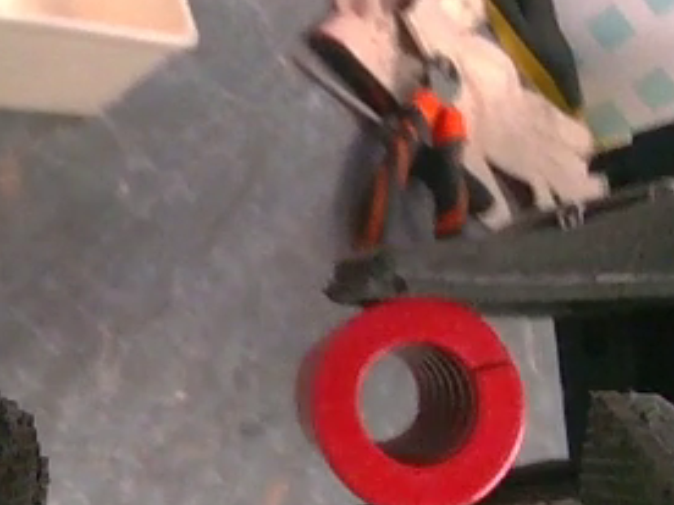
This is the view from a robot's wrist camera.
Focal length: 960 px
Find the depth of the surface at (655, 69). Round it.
73 cm
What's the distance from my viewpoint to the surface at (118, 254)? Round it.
41 cm
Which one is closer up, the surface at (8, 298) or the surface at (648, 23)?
The surface at (8, 298)
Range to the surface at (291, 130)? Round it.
52 cm
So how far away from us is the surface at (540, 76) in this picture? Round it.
70 cm
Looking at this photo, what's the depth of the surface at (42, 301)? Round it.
38 cm
